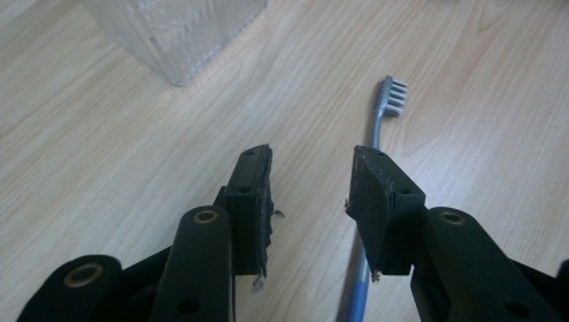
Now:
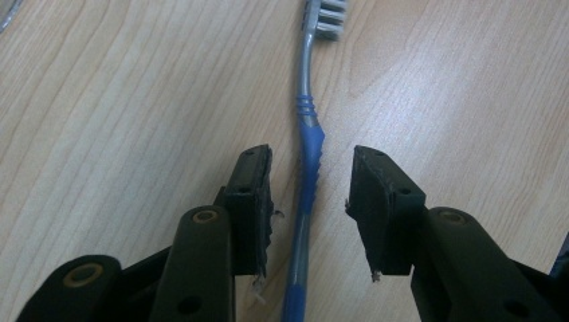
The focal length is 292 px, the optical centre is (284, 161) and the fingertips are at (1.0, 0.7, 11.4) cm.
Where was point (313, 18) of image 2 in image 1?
[384, 101]
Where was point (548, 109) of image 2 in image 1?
[549, 182]
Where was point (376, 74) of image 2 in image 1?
[422, 142]
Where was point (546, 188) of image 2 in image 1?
[555, 242]
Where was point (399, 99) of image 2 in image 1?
[438, 161]
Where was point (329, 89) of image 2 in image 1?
[390, 147]
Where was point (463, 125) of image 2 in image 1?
[486, 185]
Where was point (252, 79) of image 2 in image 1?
[338, 134]
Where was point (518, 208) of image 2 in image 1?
[533, 254]
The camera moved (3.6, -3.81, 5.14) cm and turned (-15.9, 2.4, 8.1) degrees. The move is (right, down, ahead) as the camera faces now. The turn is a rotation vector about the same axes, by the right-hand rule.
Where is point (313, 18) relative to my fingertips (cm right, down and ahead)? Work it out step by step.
In image 1: (384, 101)
Lens distortion: small
With the camera's turn undone = (384, 101) rotated by (15.9, -2.4, -8.1) degrees = (364, -4)
Parallax in x = 364 − 313 = 51 px
Pixels from centre = 364 − 284 = 80 px
Depth = (focal length × move right − pixels from centre × move ahead) ÷ parallax = (292 × 3.6 − 80 × 5.14) ÷ 51 = (1051.2 − 411.2) ÷ 51 = 640 ÷ 51 = 12.5 cm
Right of the camera = (x − centre x) × depth ÷ focal length = (313 − 284) × 12.5 ÷ 292 = 1.2 cm
Down from the camera = (y − centre y) × depth ÷ focal length = (18 − 161) × 12.5 ÷ 292 = -6.1 cm
Offset = (right, down, depth) − fingertips = (1.2, -6.1, 12.5) − (1.0, 0.7, 11.4) = (0.2, -6.8, 1.1) cm
If I closed now, would that point be between the fingertips? no
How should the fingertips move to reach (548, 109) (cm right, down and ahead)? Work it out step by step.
In image 1: (549, 182)
Lens distortion: small
With the camera's turn undone = (549, 182) rotated by (15.9, -2.4, -8.1) degrees = (531, 64)
Parallax in y = 64 − 109 = -45 px
Pixels from centre = 64 − 161 = -97 px
Depth = (focal length × move down − pixels from centre × move ahead) ÷ parallax = (292 × (-3.81) − (-97) × 5.14) ÷ (-45) = (-1112.52 − (-498.58)) ÷ (-45) = -613.94 ÷ (-45) = 13.6 cm
Right of the camera = (x − centre x) × depth ÷ focal length = (548 − 284) × 13.6 ÷ 292 = 12.3 cm
Down from the camera = (y − centre y) × depth ÷ focal length = (109 − 161) × 13.6 ÷ 292 = -2.4 cm
Offset = (right, down, depth) − fingertips = (12.3, -2.4, 13.6) − (1.0, 0.7, 11.4) = (11.3, -3.1, 2.2) cm
If I closed now, would that point be between the fingertips? no
